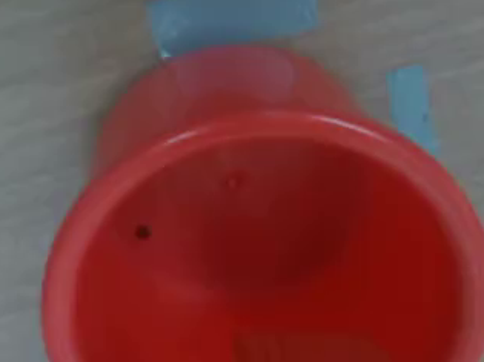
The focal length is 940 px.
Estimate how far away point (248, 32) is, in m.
0.252
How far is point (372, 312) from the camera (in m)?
0.239
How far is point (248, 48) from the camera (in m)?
0.248
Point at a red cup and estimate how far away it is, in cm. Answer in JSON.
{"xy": [248, 206], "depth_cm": 26.5}
